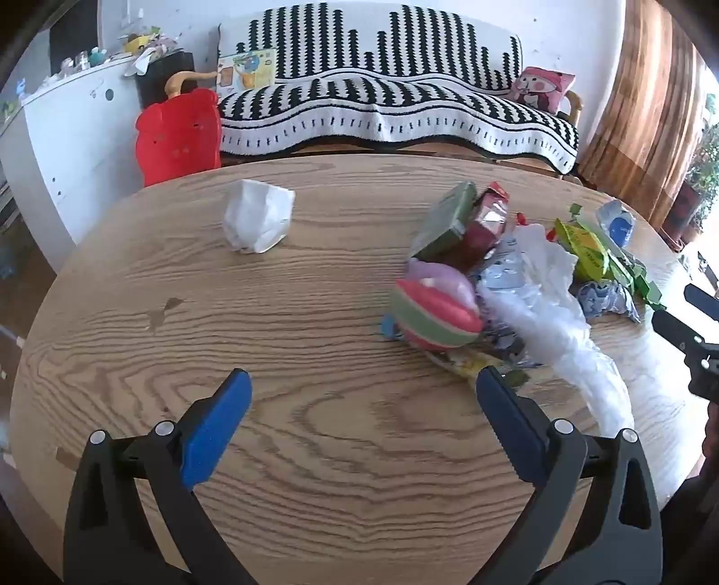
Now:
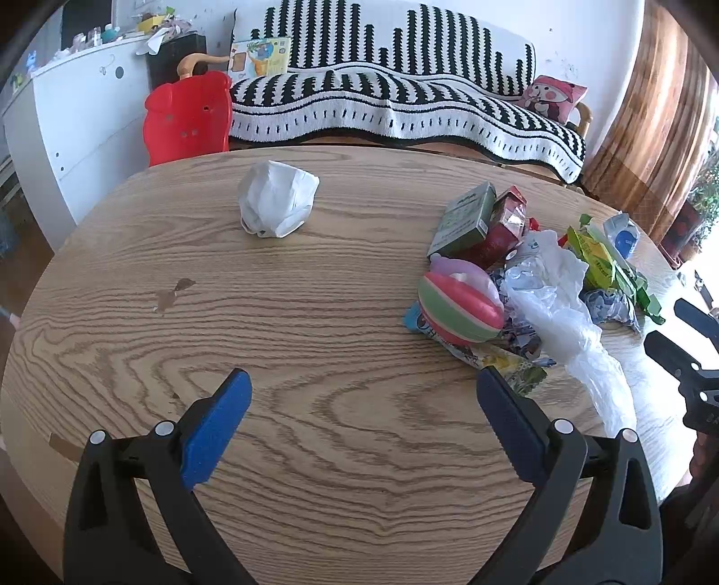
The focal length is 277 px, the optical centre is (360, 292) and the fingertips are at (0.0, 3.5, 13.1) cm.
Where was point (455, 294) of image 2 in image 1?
[425, 301]
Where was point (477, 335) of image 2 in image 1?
[453, 341]
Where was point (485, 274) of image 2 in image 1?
[461, 276]
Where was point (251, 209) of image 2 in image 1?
[231, 227]
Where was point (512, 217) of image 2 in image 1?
[490, 214]
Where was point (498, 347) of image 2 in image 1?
[478, 350]
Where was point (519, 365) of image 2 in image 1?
[500, 368]
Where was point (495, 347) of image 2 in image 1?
[475, 351]
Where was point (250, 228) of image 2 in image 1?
[233, 245]
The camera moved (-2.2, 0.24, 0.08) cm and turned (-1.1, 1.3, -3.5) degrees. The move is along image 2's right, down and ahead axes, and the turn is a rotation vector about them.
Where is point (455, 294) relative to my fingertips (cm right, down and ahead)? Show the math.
In image 1: (425, 301)
Lens distortion: too large to triangulate
Estimated depth ≈ 14.9 cm
Right of the camera ≈ 5.4 cm
Down from the camera ≈ 0.1 cm
From the fingertips = (right, down, depth) - fingertips = (5.4, 0.1, 14.9) - (0.0, 3.5, 13.1) = (5.4, -3.4, 1.8) cm
If I closed now, would that point be between the fingertips? no
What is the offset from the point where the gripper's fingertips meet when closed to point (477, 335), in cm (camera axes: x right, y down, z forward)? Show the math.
In image 1: (453, 341)
Lens distortion: too large to triangulate
Estimated depth ≈ 15.0 cm
Right of the camera ≈ 6.9 cm
Down from the camera ≈ 2.5 cm
From the fingertips = (right, down, depth) - fingertips = (6.9, 2.5, 15.0) - (0.0, 3.5, 13.1) = (6.9, -1.0, 1.9) cm
If I closed now, would that point be between the fingertips? no
